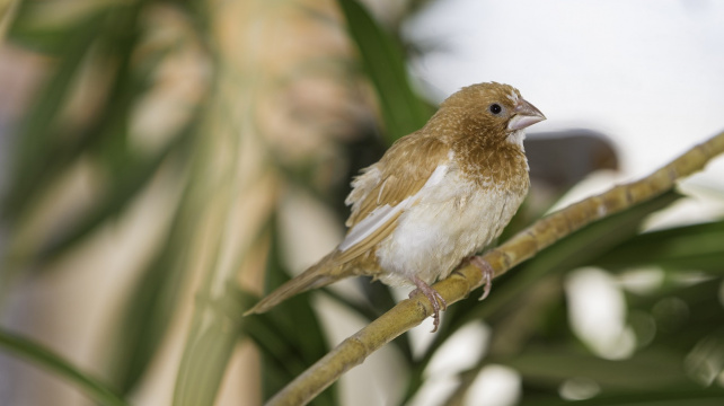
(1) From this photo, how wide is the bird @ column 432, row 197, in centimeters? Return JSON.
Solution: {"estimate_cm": 4.8}
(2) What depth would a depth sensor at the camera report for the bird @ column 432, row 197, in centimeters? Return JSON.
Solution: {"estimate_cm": 33.6}
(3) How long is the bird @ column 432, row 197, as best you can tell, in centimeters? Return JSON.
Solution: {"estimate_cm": 10.3}
